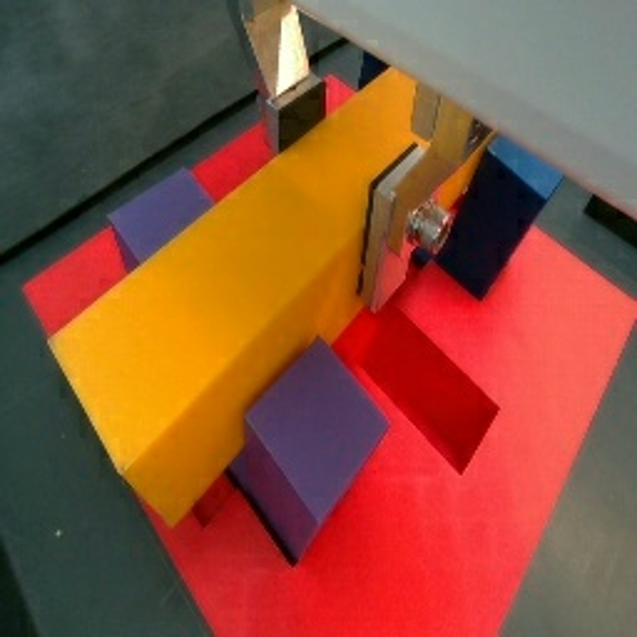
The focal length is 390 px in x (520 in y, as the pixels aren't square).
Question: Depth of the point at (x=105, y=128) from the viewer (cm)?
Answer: about 29.9 centimetres

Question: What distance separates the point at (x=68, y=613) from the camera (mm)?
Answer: about 178 millimetres

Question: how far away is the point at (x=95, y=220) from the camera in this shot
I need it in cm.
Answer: about 29.4 centimetres

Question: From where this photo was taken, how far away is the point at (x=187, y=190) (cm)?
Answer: about 15.0 centimetres

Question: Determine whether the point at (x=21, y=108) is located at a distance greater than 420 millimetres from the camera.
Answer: nope

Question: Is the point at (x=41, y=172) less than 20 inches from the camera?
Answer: yep

